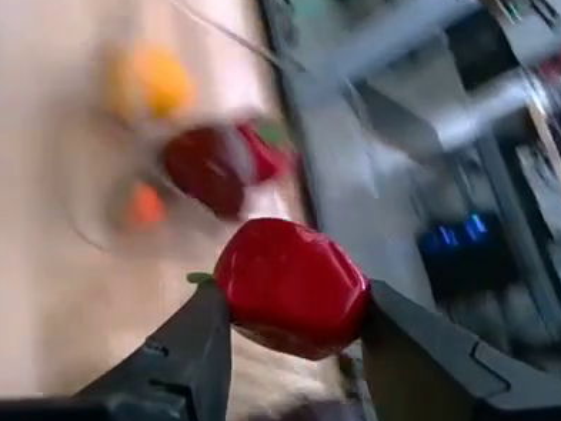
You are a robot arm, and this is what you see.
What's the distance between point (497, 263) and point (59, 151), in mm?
2714 mm
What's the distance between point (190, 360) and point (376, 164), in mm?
2866 mm
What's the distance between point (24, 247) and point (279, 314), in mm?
232 mm
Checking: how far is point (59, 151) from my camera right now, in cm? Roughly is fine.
31 cm
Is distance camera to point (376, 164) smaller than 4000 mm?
yes
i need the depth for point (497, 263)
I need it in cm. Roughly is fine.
264 cm
